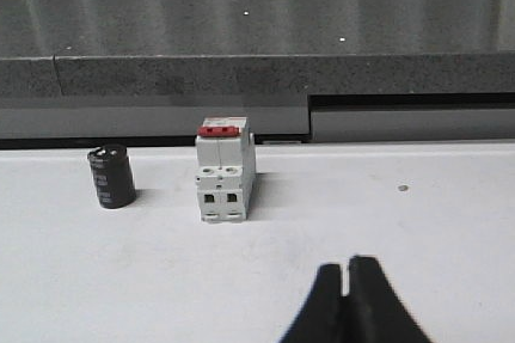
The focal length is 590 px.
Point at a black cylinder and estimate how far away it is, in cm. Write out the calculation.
Pixel: (109, 159)
Endpoints: (105, 146), (120, 206)
Size in the image = √((120 − 105)² + (206 − 146)²) = 62 px
Actual size ≈ 5.1 cm
Distance from the camera = focal length × actual size ÷ size in the image = 590 × 5.1 ÷ 62 = 48.5 cm
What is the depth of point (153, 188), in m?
0.520
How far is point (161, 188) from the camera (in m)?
0.519
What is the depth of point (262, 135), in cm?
59.7
